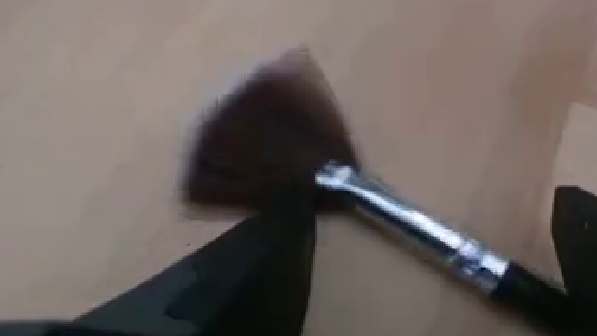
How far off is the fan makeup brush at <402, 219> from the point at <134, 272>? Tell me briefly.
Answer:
Roughly 2.1 in.
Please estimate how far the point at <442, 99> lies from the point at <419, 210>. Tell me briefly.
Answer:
Estimated: 1.2 in.
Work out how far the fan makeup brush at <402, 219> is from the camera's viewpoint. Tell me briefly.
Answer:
It's 4.4 in away.
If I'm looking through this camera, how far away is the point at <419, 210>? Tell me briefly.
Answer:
Looks like 4.5 in.
